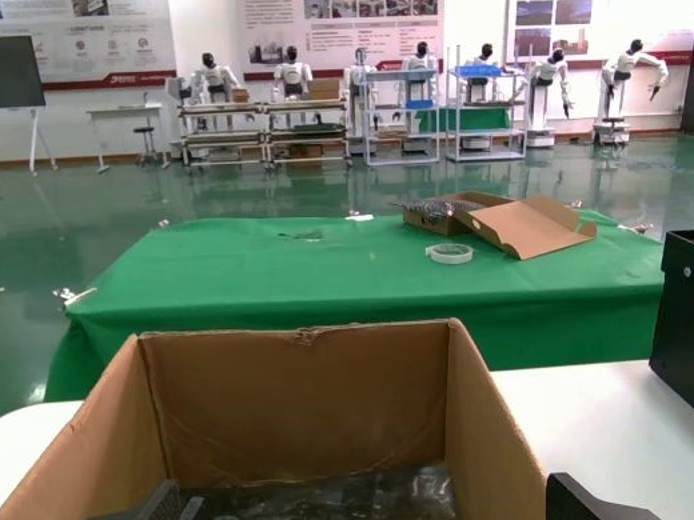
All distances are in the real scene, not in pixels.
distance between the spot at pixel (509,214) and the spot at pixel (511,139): 6.14 metres
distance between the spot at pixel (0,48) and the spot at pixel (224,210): 3.80 metres
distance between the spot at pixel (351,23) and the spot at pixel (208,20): 1.85 metres
